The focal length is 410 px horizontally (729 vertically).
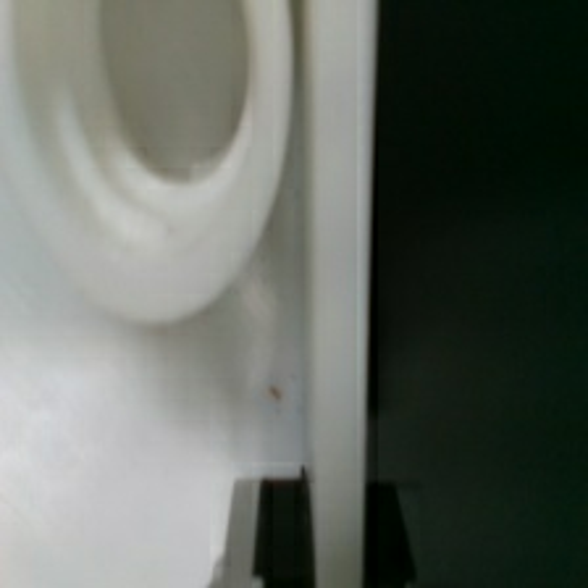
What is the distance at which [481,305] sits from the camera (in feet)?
0.405

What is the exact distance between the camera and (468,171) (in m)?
0.116

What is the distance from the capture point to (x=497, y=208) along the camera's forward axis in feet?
0.388

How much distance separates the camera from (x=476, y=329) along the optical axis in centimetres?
12.5

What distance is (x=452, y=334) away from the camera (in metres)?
0.125
